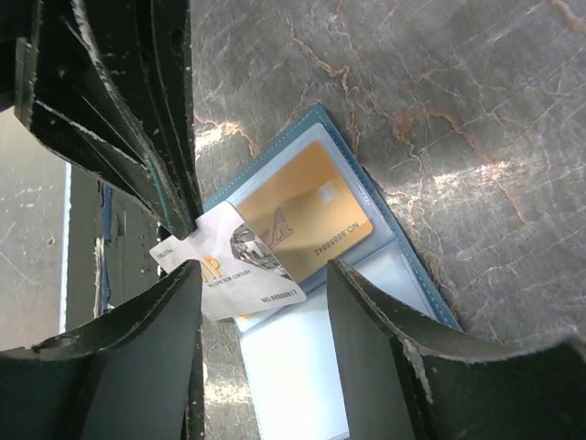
does the camera sit more than 40 centimeters from the spot at (537, 192)
Answer in JSON. -> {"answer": false}
does the camera sit more than 30 centimeters from the spot at (410, 68)
Answer in JSON. -> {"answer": false}
does the camera sit more than 8 centimeters from the spot at (58, 151)
Answer in JSON. -> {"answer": true}
does the camera sit more than 39 centimeters from the spot at (328, 134)
Answer in JSON. -> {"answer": false}
does the camera sit more than 20 centimeters from the spot at (352, 295)
Answer in JSON. -> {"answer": false}
does the camera sit more than 8 centimeters from the spot at (477, 42)
Answer in JSON. -> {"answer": true}
What's the length of the vector from the spot at (352, 295) to the spot at (537, 192) (centimetres)? Answer in JSON. -> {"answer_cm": 9.5}
Check: the spot at (452, 44) nearer than 30 centimeters to camera? Answer in JSON. -> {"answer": true}
